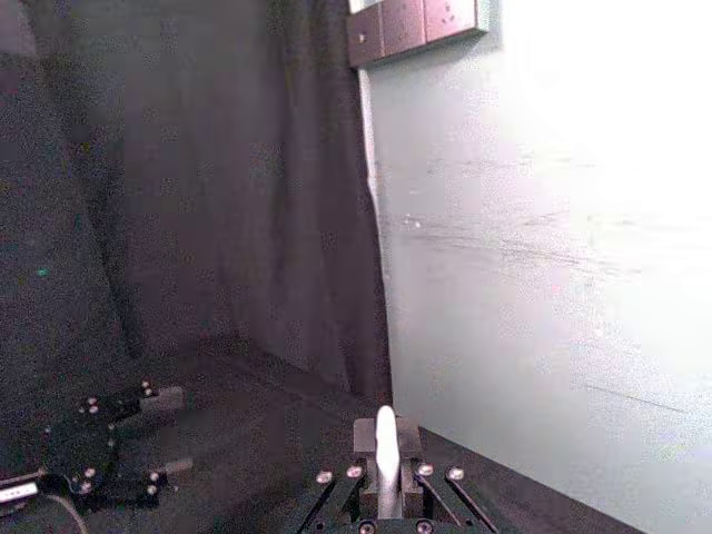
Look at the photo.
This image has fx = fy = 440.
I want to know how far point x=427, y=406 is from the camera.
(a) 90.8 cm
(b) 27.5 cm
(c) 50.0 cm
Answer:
(a) 90.8 cm
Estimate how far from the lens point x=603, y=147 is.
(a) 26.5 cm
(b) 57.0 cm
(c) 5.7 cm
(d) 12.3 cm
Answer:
(b) 57.0 cm
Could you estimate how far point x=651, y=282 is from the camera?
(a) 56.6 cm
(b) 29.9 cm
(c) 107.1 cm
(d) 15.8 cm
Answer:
(a) 56.6 cm
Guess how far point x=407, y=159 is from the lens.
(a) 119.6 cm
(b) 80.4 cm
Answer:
(b) 80.4 cm
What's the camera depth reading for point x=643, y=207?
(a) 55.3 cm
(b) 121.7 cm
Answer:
(a) 55.3 cm
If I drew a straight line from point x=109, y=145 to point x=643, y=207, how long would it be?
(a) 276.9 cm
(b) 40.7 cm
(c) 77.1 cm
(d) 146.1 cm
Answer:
(c) 77.1 cm
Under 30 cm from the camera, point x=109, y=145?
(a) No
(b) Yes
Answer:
(a) No
